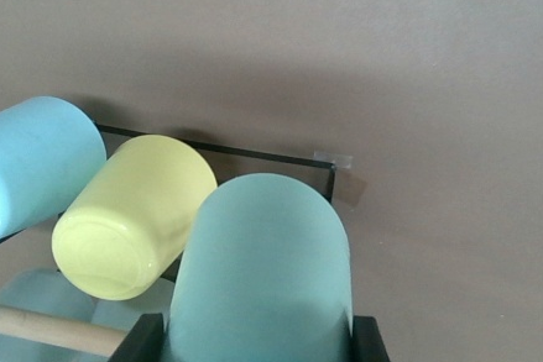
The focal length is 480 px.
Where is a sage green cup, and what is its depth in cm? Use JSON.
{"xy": [257, 324], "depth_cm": 12.5}
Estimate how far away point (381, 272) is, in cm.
40.1
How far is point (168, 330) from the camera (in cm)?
14.0
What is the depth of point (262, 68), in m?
0.363
